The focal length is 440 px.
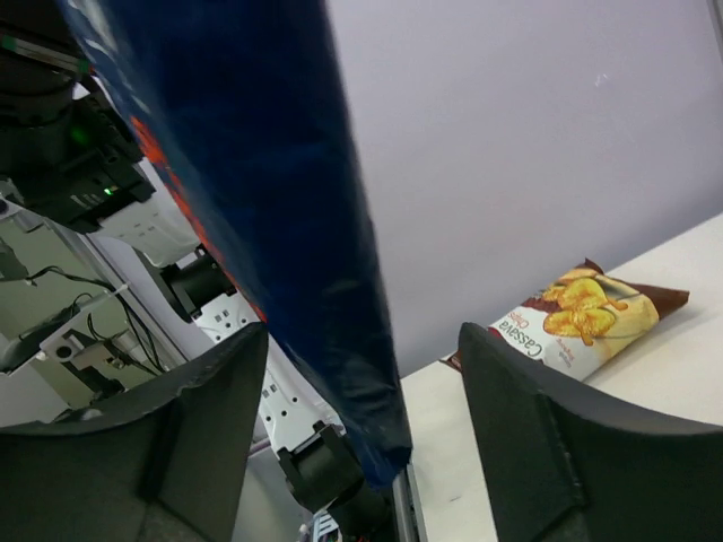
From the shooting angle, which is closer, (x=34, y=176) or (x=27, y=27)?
(x=27, y=27)

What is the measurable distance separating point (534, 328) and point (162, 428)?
1.842 feet

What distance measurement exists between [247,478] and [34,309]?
2183 millimetres

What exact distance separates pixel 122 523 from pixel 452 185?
695 millimetres

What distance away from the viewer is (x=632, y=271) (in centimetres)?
69.3

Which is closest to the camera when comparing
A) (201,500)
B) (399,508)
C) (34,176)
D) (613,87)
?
(201,500)

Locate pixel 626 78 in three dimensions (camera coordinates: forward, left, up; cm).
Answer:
(67.1, -39.9, 30.3)

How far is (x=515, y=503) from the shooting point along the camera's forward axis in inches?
3.69

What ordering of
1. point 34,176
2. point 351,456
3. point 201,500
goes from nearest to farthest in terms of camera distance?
point 201,500 → point 34,176 → point 351,456

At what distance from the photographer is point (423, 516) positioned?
19.84 inches

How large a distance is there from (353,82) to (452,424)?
20.24 inches

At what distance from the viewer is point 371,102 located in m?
0.667

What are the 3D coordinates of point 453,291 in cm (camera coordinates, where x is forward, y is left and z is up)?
(77.5, -15.3, -2.8)

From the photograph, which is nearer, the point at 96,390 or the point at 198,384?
the point at 198,384

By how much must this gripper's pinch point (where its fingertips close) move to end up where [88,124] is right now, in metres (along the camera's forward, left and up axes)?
(0.131, 0.176, 0.116)

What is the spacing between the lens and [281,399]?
1.578 ft

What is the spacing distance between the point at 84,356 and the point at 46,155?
70.8cm

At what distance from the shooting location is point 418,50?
2.118ft

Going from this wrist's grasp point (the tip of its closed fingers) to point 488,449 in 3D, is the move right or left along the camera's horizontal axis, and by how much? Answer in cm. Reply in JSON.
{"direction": "right", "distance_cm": 3.3}

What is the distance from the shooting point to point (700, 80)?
677 mm

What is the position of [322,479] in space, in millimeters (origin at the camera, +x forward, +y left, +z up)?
(458, 45, -212)

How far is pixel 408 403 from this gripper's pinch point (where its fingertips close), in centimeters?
58.6

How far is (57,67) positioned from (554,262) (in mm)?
737

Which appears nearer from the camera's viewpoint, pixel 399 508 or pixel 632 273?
pixel 399 508

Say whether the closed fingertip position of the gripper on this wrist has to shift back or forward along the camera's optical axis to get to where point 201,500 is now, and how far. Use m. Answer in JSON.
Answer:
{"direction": "back", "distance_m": 0.058}

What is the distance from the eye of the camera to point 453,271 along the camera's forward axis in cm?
76.2

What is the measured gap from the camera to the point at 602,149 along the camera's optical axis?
705 millimetres
